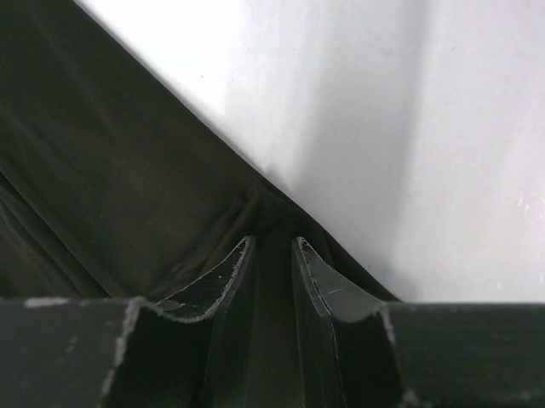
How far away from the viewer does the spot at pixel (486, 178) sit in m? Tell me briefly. 0.118 m from the camera.
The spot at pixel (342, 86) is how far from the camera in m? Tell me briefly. The spot at pixel (342, 86) sits about 0.131 m away.
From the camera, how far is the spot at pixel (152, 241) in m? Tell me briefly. It's 0.185 m away.
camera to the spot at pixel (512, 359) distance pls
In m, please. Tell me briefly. Roughly 0.031 m from the viewpoint.
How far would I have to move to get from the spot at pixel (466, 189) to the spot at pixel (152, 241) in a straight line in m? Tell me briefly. 0.155 m or so.
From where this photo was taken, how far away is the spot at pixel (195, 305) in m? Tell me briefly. Depth: 0.074 m.
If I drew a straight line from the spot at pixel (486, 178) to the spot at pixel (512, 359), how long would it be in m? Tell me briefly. Best guess: 0.106 m.
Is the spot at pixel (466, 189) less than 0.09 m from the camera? Nope
